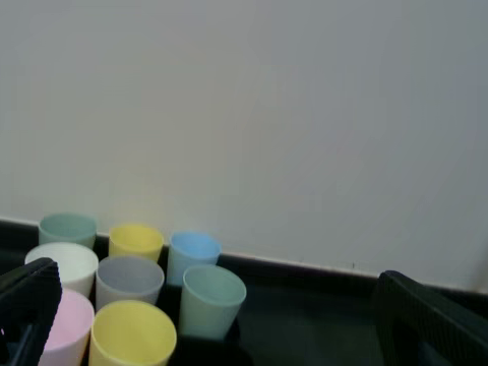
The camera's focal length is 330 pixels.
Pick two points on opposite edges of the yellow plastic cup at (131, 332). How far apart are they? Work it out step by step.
Physical span ≈ 7.8 cm
Edges: (90, 332), (176, 332)
Apparent span = 176 - 90 = 86 px
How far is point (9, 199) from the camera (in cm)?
51.7
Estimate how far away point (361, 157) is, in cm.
52.9
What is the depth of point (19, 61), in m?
0.456
